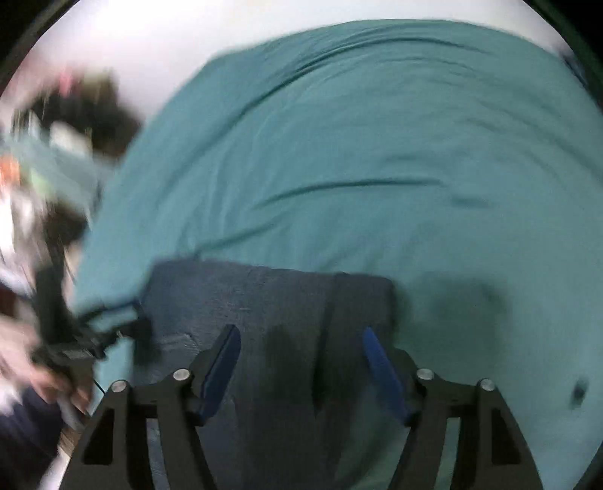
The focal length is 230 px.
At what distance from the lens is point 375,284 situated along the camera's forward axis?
6.02 inches

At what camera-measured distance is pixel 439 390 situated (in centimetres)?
5.8

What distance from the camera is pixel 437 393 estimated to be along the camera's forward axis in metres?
0.06

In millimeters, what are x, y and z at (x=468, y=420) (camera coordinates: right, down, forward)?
(58, 54, 50)

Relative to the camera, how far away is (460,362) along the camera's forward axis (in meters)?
0.12

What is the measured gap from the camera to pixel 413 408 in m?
0.06

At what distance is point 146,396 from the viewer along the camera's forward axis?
2.23 inches

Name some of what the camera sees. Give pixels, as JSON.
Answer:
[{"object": "jeans", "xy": [264, 302]}]

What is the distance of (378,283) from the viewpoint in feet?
0.50

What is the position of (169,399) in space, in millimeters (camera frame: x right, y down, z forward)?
(-41, 43, 56)

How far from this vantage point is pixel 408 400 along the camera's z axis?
0.06 metres
